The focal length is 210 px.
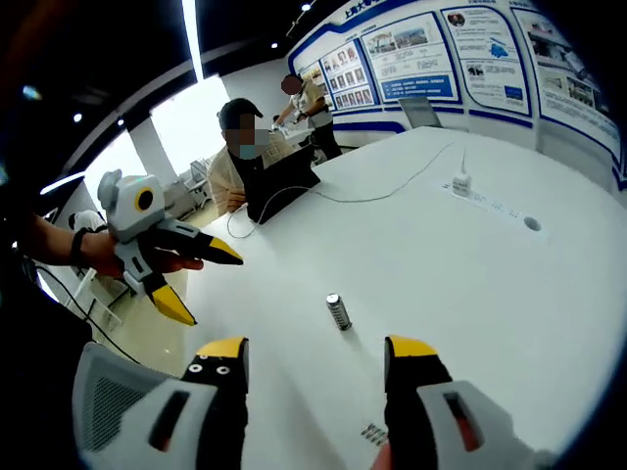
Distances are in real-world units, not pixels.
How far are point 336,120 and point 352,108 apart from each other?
59.2cm

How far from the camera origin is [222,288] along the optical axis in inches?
13.63

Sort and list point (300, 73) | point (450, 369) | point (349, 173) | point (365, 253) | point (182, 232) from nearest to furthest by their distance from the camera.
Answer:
point (450, 369) < point (182, 232) < point (365, 253) < point (349, 173) < point (300, 73)

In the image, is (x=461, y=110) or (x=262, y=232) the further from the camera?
(x=461, y=110)

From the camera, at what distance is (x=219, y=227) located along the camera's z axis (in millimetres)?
576

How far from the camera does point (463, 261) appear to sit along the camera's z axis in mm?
227

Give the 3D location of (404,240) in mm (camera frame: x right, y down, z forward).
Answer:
(133, -4, 299)

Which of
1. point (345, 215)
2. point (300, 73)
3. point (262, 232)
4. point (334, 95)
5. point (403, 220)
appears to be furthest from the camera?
point (300, 73)

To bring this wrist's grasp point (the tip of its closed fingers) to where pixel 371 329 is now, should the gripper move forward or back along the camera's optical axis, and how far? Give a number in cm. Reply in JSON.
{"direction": "forward", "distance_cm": 8.2}

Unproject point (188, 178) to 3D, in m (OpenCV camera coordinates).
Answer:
(-2.686, -1.338, 3.547)

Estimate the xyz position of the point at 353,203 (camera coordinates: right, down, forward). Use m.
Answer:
(0.076, -0.085, 0.433)

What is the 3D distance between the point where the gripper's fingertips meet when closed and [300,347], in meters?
0.111

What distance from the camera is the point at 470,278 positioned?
0.670 feet

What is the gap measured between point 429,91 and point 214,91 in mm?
3867

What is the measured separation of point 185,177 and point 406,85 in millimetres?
4221

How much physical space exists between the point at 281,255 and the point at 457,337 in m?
0.303

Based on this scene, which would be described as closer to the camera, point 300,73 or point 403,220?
point 403,220

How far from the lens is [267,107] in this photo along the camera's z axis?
365.7cm

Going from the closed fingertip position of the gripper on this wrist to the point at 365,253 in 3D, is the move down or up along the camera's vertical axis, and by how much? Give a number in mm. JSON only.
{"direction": "up", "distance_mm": 46}

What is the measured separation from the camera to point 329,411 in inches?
5.81

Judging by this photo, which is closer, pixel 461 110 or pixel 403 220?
pixel 403 220

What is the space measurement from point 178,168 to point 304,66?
329.2 centimetres

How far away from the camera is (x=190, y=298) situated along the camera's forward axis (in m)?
0.351

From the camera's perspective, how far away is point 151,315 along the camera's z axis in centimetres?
159.1

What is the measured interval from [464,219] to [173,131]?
4.688 meters

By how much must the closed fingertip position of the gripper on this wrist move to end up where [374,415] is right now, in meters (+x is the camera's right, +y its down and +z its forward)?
(0.048, 0.094, 0.007)

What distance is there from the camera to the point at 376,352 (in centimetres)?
18.4
